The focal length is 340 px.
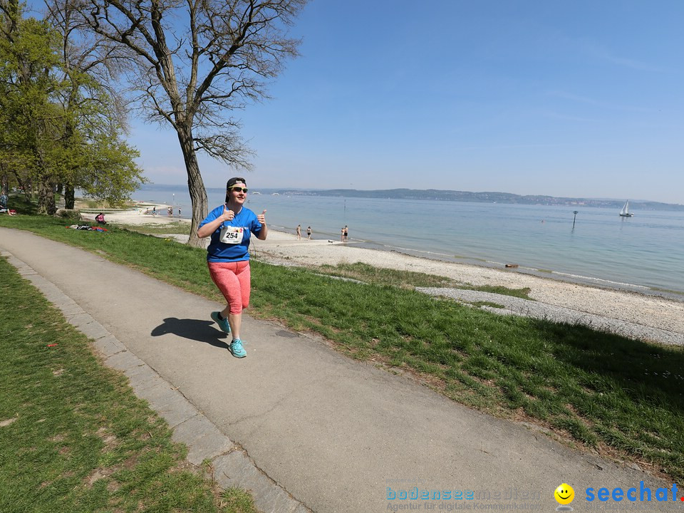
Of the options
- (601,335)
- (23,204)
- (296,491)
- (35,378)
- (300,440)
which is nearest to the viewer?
(296,491)

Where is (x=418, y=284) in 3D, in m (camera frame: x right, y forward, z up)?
(3.56, 15.87, -1.32)

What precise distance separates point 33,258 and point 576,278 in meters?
27.8

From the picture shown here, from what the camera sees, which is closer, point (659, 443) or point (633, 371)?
point (659, 443)

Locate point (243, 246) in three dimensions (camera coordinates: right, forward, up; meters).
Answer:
(-1.29, 4.37, 0.12)

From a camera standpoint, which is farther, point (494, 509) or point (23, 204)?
point (23, 204)

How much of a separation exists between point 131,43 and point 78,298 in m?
12.6

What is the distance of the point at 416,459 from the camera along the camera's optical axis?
277cm

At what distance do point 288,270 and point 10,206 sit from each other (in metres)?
28.7

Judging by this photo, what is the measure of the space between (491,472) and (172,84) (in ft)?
54.9

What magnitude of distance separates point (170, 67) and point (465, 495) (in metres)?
17.2

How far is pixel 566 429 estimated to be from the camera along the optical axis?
10.7 ft

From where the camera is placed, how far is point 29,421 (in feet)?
9.30

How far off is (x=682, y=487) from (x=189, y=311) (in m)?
6.45

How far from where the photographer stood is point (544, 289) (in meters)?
17.7

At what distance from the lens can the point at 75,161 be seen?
57.3 feet

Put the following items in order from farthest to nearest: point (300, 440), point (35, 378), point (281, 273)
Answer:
1. point (281, 273)
2. point (35, 378)
3. point (300, 440)

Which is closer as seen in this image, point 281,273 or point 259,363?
point 259,363

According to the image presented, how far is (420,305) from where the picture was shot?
21.5ft

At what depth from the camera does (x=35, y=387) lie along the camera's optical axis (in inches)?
132

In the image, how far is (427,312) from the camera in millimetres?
6082

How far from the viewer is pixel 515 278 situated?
2064 cm

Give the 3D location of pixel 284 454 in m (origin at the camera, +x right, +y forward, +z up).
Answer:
(-0.47, 2.74, -1.61)
